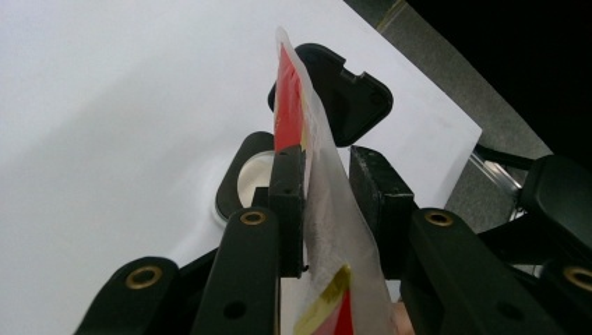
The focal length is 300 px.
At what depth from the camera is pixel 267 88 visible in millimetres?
333

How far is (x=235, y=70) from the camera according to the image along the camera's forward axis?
32.5cm

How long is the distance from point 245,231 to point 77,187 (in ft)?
0.836

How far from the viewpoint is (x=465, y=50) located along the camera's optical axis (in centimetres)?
112.6

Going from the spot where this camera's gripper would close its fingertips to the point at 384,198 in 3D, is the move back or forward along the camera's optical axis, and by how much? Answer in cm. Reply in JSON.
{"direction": "back", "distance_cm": 3.3}

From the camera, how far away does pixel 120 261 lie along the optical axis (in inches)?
10.01

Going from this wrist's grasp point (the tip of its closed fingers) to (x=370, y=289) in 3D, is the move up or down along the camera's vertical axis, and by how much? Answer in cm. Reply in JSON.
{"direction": "down", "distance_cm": 2.7}

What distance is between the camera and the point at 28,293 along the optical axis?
0.757 ft

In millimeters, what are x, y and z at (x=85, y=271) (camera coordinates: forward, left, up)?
(245, 172, -85)

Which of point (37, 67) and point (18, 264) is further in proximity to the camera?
point (37, 67)

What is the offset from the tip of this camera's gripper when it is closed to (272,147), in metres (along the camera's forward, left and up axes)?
(0.116, 0.027, 0.017)

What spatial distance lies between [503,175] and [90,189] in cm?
147.7

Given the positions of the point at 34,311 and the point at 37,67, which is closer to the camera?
the point at 34,311

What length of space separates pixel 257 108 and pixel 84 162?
167 mm

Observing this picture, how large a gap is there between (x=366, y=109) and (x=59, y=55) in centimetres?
28.2

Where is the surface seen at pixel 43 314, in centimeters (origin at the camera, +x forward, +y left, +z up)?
(23.1, 19.3, -11.3)

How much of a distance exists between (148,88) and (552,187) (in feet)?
1.369

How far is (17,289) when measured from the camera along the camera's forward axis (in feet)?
0.752

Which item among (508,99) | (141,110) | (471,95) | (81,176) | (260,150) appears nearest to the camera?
(260,150)

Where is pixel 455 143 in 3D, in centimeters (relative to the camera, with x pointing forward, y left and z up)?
(39.6, -20.9, 3.2)

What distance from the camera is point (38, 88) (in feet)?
0.865

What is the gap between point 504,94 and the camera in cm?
115.6

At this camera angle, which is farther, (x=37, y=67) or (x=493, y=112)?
(x=493, y=112)

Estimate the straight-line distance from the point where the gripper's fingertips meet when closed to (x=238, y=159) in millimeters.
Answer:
123

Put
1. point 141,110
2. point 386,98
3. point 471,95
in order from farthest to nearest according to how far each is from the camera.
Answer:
point 471,95, point 141,110, point 386,98

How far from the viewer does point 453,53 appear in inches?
49.48
